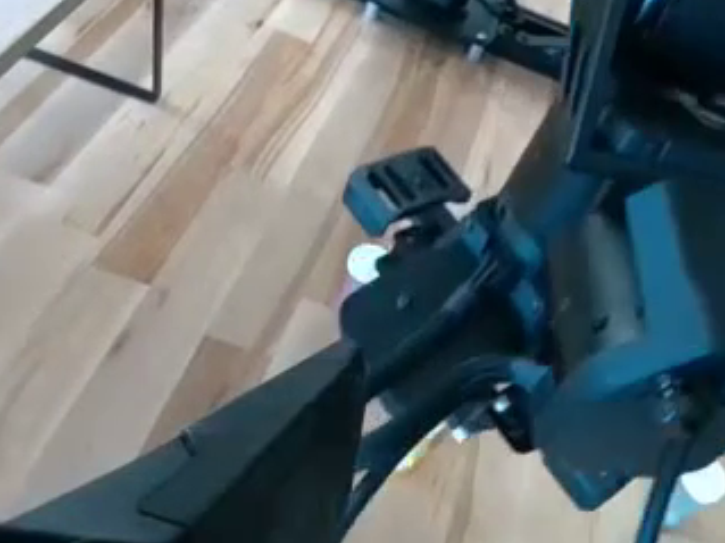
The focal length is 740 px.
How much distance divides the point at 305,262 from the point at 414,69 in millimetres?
249

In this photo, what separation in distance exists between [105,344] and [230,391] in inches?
3.02

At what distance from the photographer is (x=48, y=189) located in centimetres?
52.3

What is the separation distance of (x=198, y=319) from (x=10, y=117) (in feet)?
0.675

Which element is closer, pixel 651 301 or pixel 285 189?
pixel 651 301

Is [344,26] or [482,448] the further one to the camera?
[344,26]

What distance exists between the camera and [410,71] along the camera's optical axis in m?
0.672

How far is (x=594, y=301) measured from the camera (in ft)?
0.638

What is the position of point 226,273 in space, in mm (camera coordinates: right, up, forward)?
(-86, -1, 509)

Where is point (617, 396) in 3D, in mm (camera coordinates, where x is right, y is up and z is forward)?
(67, -33, 186)

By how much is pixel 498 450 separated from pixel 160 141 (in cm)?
32.6

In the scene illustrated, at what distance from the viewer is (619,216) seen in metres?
0.201

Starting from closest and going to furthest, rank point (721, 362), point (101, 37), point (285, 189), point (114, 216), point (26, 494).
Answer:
point (721, 362)
point (26, 494)
point (114, 216)
point (285, 189)
point (101, 37)

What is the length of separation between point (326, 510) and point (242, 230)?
0.450 metres

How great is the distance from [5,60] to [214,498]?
0.374 meters

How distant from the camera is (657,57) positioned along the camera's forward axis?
0.596 ft

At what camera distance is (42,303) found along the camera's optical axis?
1.557 feet

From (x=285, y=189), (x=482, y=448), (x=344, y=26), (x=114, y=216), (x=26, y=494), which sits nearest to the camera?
(x=26, y=494)

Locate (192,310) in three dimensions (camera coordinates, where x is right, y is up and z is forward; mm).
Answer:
(-103, -24, 488)

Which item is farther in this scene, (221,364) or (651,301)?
(221,364)

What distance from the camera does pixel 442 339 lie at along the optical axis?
0.253m

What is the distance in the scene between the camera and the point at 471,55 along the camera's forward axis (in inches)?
27.41

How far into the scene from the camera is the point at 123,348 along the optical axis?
46.5 cm
